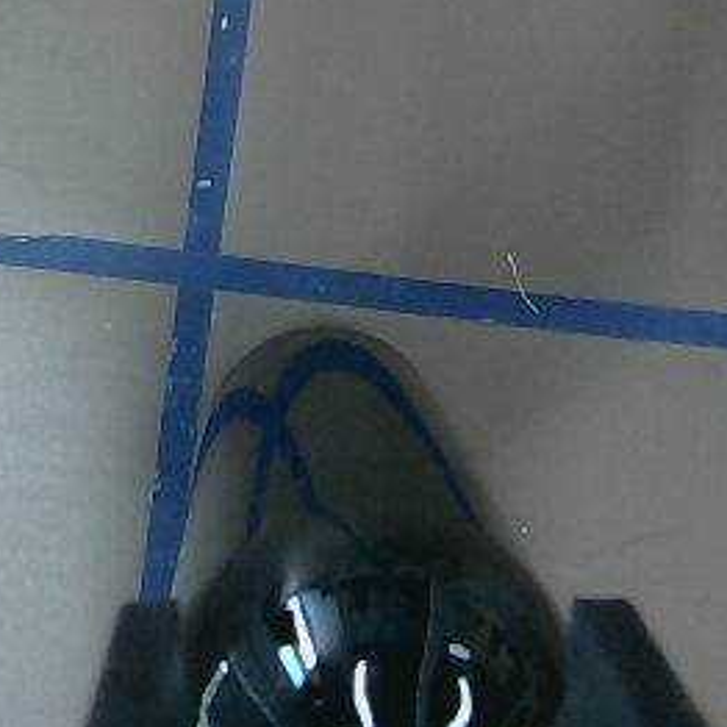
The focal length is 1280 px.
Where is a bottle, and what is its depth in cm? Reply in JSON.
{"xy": [373, 650], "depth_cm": 18.7}
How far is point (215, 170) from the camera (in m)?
0.35
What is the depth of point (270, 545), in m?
0.21
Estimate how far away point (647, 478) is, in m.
0.36
